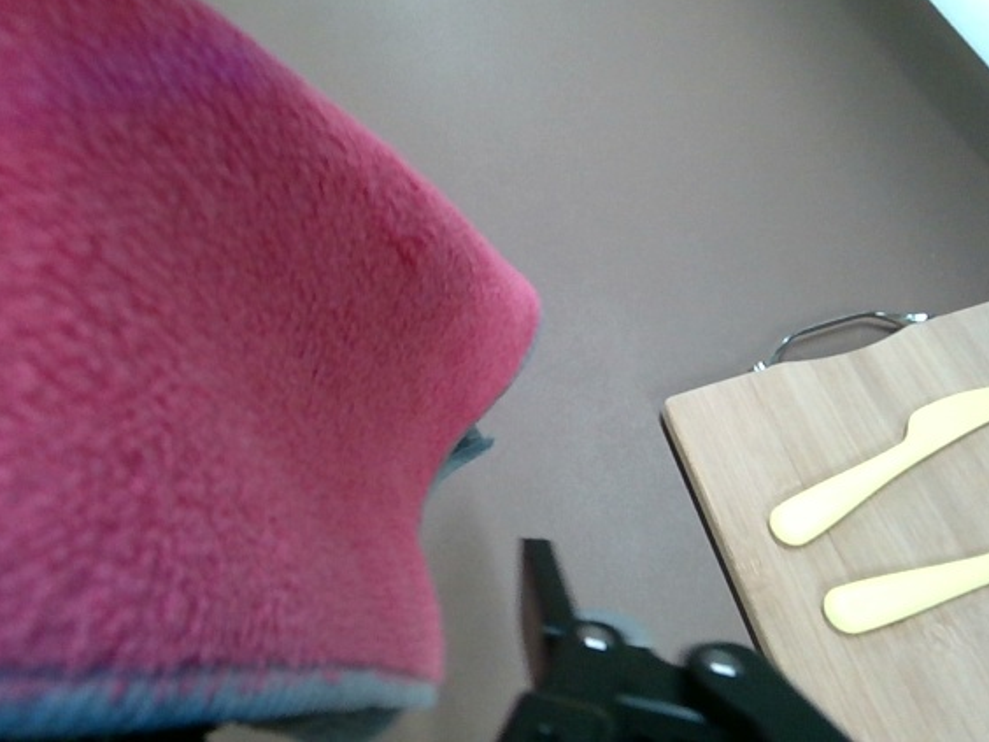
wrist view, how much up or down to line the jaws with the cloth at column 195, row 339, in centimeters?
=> 6.6 centimetres up.
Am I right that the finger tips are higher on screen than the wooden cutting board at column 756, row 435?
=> No.
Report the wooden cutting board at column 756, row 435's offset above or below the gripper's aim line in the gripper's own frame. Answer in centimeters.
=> 2.9 centimetres down.
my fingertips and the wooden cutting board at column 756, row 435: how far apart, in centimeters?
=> 28.9 centimetres.
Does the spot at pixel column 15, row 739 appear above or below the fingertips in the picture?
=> Below.
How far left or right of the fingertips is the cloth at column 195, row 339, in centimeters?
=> 2.3 centimetres left.
